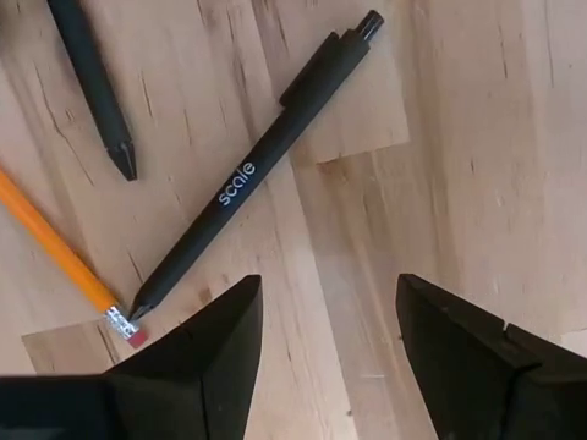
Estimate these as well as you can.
Measured in the wrist cam image, the black pen at x=341, y=53's vertical distance from the end effector's aim line is 6 cm up.
The remaining forward travel before the fingers are even with the black pen at x=341, y=53 is 5 cm.
